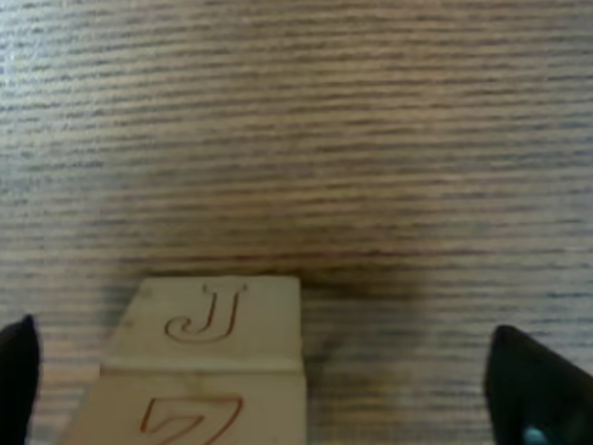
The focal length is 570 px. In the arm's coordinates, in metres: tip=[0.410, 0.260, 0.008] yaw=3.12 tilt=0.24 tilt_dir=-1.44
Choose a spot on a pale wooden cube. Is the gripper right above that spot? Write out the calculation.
Pale wooden cube: at (203, 323)
Going straight down, the gripper lands at: (264, 303)
Gap right in the image ≈ -0.009 m
Gap up in the image ≈ 0.007 m (as if seen from straight overhead; perspective puts the point's pixel below the landing spot)
Image right, in the arm's axes = (cos(yaw), sin(yaw)) = (cos(3.12), sin(3.12)) = (-1.000, 0.022)
Image up, in the arm's axes = (-sin(yaw), cos(yaw)) = (-0.022, -1.000)
Move = gap right × image right + gap up × image up = -0.009 × (-1.000, 0.022) + 0.007 × (-0.022, -1.000) = (0.009, -0.007) m
Target = tip + move = (0.410, 0.260) + (0.009, -0.007) = (0.419, 0.253) m
Distance to move = √(0.009² + (-0.007)²) = 0.011 m
Lined up (within 0.02 m)? 0.011 < 0.02, so yes
